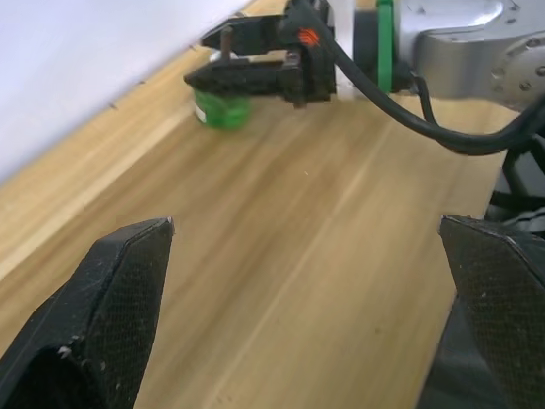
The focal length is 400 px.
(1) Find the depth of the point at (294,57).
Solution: 23.0 cm.
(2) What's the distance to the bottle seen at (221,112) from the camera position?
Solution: 30.5 cm.
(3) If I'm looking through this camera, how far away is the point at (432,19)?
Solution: 21.2 cm.
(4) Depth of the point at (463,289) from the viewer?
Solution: 9.3 cm.
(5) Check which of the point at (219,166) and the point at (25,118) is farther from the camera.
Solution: The point at (219,166).
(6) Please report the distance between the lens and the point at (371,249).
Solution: 28.4 cm.
